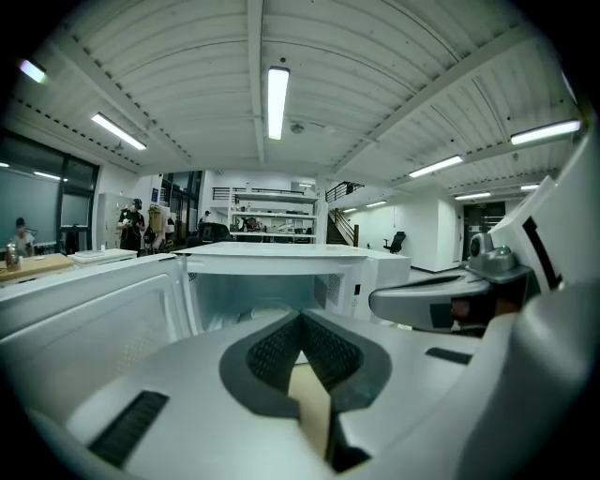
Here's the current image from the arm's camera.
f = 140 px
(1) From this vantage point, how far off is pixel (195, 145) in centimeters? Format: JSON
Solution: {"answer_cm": 240}
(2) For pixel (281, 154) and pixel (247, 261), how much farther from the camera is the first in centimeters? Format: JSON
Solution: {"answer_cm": 285}
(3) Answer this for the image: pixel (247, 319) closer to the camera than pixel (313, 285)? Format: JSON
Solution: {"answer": true}
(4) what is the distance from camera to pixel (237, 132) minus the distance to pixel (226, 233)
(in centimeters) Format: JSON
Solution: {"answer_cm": 96}
